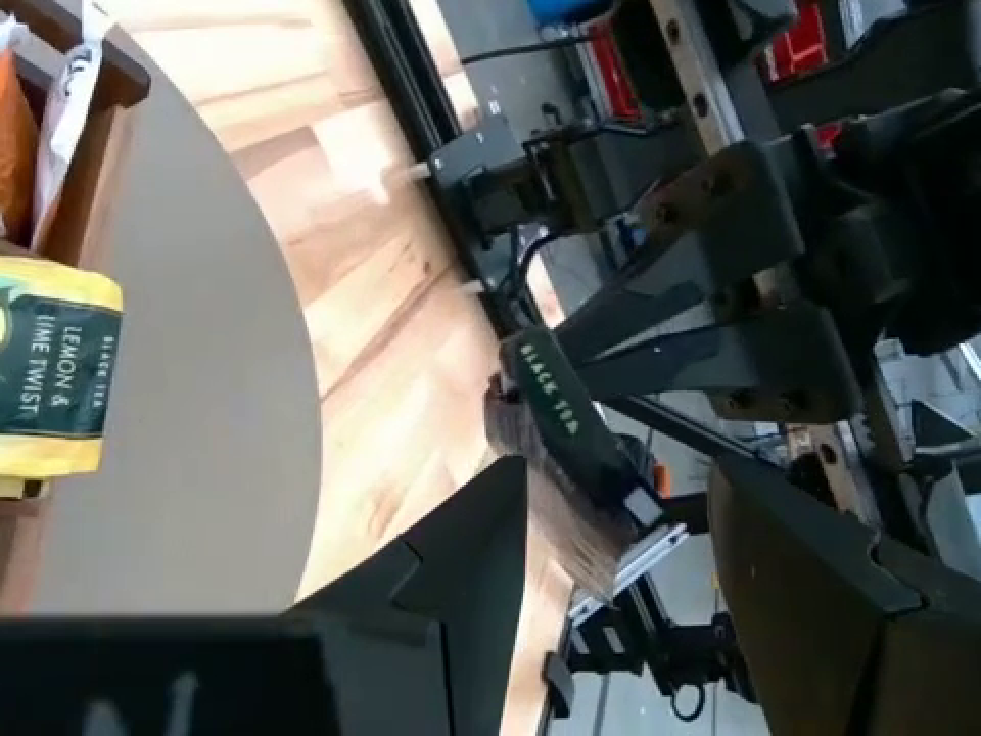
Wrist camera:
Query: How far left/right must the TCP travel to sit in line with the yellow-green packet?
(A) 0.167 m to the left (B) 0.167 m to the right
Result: A
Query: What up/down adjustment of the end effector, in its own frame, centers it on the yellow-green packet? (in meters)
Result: 0.007 m up.
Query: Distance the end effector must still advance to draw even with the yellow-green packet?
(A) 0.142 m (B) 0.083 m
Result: B
